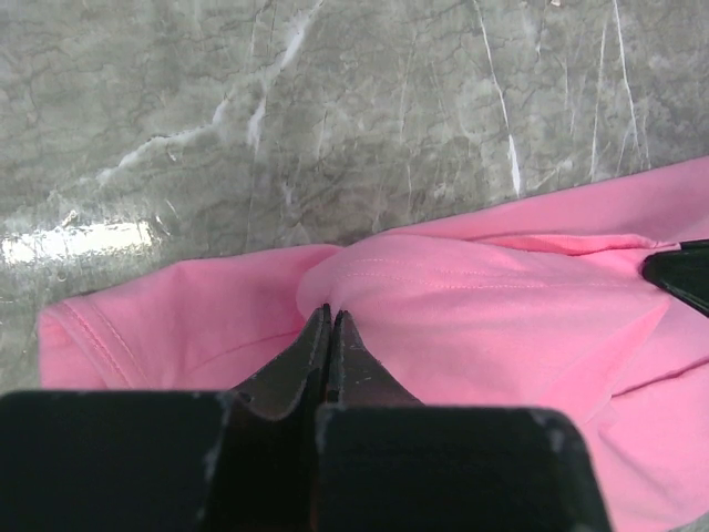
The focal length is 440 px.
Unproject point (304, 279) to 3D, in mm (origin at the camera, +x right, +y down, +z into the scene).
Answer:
(-21, 5, 191)

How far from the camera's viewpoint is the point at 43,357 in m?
0.17

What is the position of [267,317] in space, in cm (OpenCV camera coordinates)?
(-3.8, 2.2, 19.5)

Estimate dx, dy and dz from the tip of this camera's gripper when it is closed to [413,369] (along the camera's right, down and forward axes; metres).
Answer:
(0.033, 0.027, 0.043)

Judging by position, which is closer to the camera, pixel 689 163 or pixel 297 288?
pixel 297 288

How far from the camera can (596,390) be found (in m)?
0.22

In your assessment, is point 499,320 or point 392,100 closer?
point 499,320

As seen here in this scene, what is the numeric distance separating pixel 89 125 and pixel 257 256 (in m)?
0.08

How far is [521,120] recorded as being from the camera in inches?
9.53

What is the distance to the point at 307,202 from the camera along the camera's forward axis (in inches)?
8.02

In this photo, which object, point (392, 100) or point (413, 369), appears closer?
point (413, 369)

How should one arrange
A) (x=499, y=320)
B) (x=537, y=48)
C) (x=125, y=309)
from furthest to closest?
(x=537, y=48)
(x=499, y=320)
(x=125, y=309)

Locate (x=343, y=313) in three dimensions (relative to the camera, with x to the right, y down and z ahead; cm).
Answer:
(-0.3, 1.4, 14.0)

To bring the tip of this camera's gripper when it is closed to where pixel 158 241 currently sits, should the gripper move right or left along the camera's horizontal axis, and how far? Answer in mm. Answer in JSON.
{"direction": "left", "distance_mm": 76}

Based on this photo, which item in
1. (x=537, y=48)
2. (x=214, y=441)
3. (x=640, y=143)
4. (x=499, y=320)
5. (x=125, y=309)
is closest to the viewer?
(x=214, y=441)

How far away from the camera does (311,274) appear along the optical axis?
18.8 centimetres

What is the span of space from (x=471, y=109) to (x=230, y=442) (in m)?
0.23

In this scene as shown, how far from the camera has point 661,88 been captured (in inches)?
10.97

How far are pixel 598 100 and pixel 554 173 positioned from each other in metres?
0.06

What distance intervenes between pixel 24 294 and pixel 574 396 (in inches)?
9.95

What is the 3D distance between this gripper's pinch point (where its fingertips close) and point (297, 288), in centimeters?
5.2

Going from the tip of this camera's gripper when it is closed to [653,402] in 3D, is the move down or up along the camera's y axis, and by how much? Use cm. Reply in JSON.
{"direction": "down", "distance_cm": 7.3}

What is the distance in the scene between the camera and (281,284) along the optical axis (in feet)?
0.64

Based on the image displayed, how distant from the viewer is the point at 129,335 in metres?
0.17

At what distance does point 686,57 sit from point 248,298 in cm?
32.1

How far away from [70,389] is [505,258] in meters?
0.19

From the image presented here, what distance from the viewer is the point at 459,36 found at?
22.4 cm
